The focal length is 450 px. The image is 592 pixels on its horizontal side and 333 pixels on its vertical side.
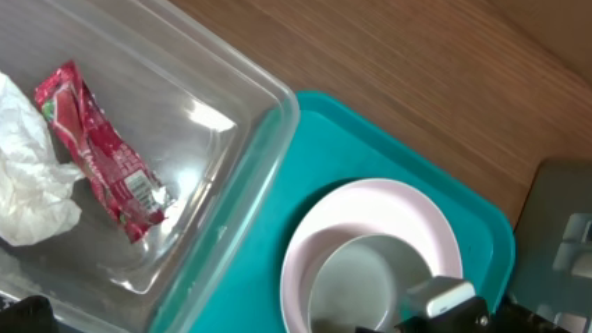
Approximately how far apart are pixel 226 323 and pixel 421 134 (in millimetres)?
260

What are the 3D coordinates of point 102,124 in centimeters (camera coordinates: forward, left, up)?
(32.0, 14.0, 3.0)

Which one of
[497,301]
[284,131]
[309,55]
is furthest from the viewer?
[497,301]

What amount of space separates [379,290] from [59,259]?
275 mm

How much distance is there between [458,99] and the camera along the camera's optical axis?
1.577ft

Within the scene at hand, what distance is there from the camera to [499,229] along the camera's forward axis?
47.3cm

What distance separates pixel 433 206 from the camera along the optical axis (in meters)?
0.43

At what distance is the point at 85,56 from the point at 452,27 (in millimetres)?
362

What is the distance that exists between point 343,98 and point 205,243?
18.5cm

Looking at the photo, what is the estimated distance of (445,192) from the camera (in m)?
0.46

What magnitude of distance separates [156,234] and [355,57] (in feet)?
0.80

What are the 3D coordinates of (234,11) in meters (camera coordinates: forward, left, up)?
(0.392, 0.054, 0.135)

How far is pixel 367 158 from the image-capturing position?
1.411 feet

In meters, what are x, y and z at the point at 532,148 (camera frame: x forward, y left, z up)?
(0.518, -0.265, 0.020)

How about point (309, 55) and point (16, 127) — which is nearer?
point (16, 127)

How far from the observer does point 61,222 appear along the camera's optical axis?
0.30 meters

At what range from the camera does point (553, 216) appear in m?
0.47

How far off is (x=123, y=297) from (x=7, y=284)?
0.11 m

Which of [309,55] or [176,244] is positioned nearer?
[176,244]

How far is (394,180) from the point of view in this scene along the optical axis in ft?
1.36

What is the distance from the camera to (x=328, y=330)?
399mm

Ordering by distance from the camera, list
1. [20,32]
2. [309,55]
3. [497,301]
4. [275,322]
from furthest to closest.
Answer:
[497,301] > [309,55] > [275,322] > [20,32]

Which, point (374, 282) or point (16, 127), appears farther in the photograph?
point (374, 282)
